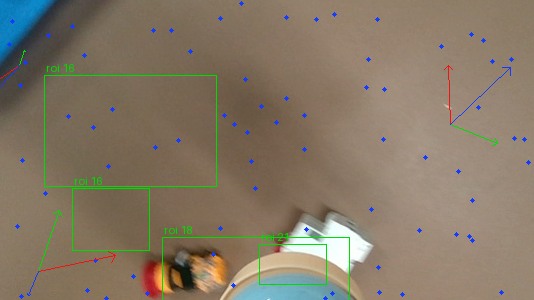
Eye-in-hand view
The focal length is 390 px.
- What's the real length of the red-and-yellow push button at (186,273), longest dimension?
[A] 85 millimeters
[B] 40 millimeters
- A
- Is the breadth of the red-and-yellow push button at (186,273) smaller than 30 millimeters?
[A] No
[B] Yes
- A
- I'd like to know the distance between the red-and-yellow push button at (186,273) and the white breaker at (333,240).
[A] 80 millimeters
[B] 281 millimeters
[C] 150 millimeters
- C
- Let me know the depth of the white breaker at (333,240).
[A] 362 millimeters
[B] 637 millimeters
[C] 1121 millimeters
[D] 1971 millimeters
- A
